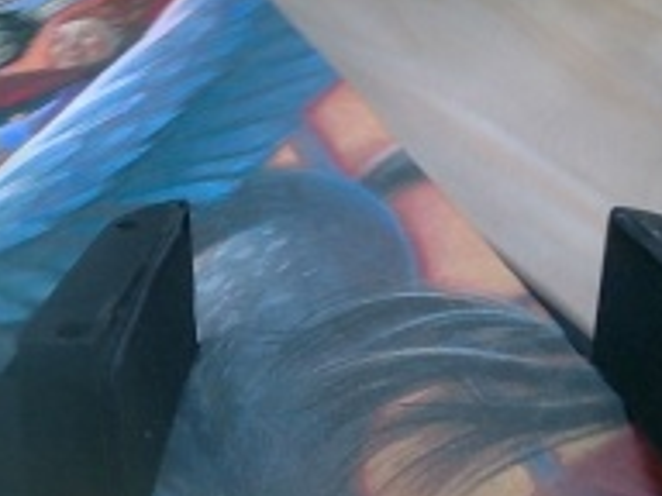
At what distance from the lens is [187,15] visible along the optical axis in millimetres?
133

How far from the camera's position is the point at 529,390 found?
0.08m

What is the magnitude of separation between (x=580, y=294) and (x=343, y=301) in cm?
9.1

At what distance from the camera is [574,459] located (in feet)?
0.26

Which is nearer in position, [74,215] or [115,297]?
[115,297]

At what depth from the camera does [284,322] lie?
0.09 m

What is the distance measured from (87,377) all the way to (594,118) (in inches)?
6.25

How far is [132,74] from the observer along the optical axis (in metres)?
0.12

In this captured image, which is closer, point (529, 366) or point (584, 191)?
point (529, 366)

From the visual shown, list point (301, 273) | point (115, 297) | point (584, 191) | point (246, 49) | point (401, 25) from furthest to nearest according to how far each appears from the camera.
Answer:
point (401, 25), point (584, 191), point (246, 49), point (301, 273), point (115, 297)

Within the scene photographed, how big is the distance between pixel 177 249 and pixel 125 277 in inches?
0.43

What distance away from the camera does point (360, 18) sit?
0.22 meters

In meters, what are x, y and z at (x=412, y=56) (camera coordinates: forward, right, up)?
(0.208, 0.023, 0.054)

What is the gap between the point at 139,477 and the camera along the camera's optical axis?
7.2cm

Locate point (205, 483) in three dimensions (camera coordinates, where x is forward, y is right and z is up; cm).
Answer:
(8.2, -1.4, -2.5)

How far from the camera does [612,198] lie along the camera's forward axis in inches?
6.95

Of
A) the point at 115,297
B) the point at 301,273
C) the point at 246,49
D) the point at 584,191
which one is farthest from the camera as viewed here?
the point at 584,191

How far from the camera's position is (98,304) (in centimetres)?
7.2

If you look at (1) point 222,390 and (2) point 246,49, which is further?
(2) point 246,49

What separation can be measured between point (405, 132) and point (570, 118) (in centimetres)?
4.2

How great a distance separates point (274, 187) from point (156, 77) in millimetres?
36

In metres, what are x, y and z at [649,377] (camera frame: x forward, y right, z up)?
(0.081, 0.034, -0.014)
